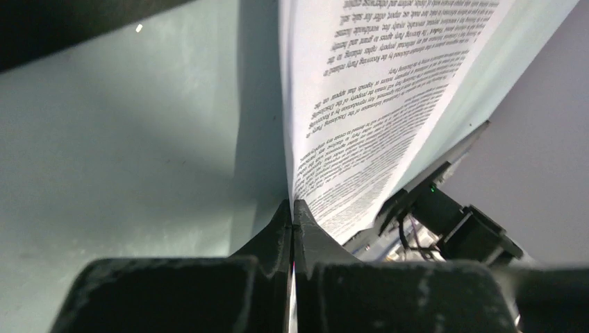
What's the camera depth reading for pixel x=250, y=163? Give it in cm. A rough figure will do. Say it as you would aloud. twelve centimetres
Estimate depth: pixel x=519, y=270. Give it in cm. A rough figure will do. Say it as you would aloud. twenty-one centimetres
camera to the sheet at pixel x=376, y=104 distance pls
Give it in cm. A rough figure will do. Say it as you would aloud. fifteen centimetres
